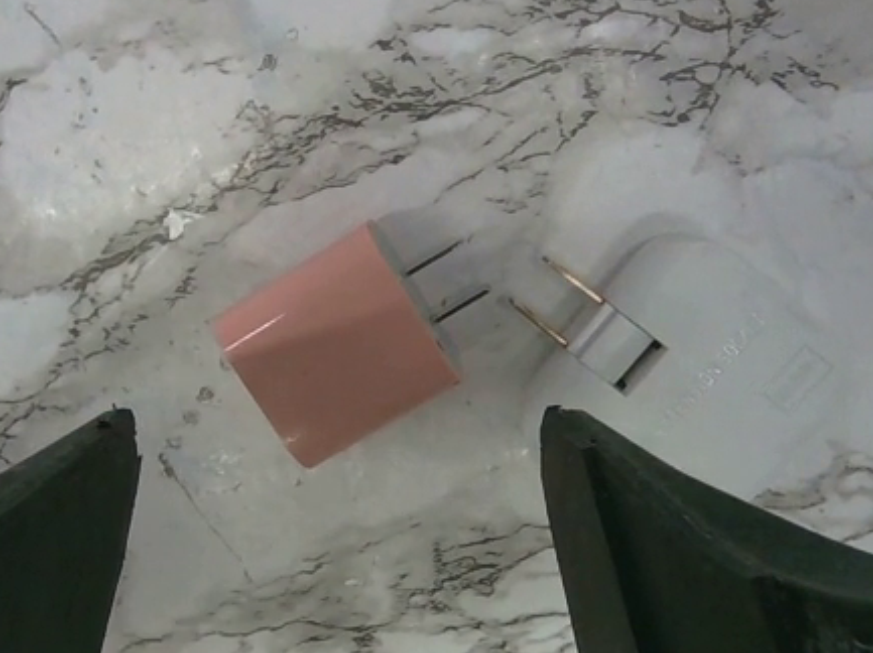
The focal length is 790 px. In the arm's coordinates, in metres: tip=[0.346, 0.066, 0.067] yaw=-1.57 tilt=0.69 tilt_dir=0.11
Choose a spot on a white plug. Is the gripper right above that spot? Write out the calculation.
White plug: at (694, 357)
Where the gripper would land: (360, 394)
Gap right in the picture ≈ 0.075 m
Gap up in the picture ≈ 0.006 m
Picture right, in the arm's axes = (cos(yaw), sin(yaw)) = (cos(-1.57), sin(-1.57)) = (0.001, -1.000)
Picture up, in the arm's axes = (-sin(yaw), cos(yaw)) = (1.000, 0.001)
Move = gap right * picture right + gap up * picture up = 0.075 * (0.001, -1.000) + 0.006 * (1.000, 0.001) = (0.006, -0.075) m
New position = tip + move = (0.346, 0.066) + (0.006, -0.075) = (0.352, -0.009) m
Distance to move = sqrt(0.006^2 + (-0.075)^2) = 0.075 m
Lined up (within 0.02 m)? 0.075 >= 0.02, so no
